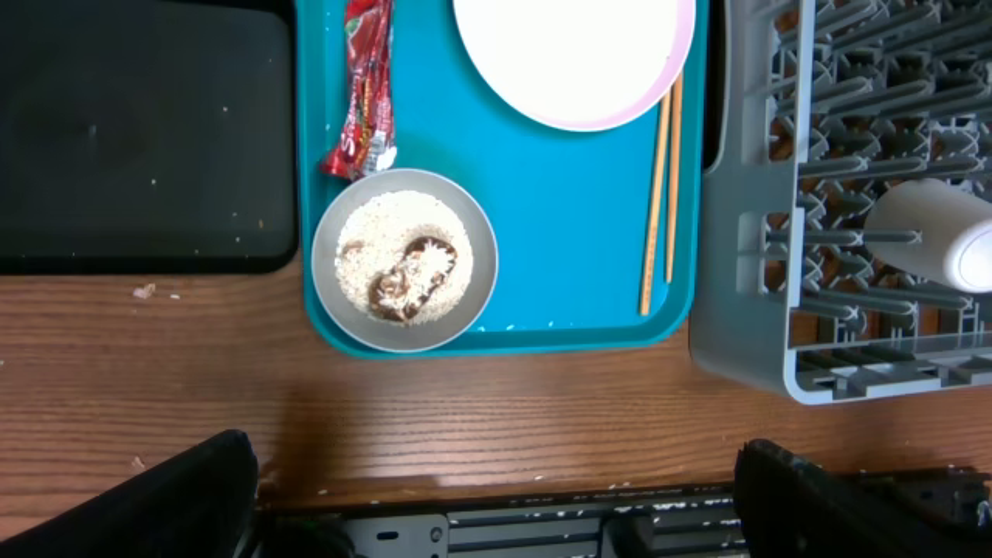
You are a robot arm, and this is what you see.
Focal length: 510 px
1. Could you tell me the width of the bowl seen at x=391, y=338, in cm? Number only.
12.1
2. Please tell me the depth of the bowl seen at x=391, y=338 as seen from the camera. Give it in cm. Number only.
33.8
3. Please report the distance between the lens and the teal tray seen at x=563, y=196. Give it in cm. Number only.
39.4
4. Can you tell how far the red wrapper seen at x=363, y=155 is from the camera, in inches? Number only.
12.8
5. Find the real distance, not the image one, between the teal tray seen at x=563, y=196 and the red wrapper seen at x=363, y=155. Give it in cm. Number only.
15.5
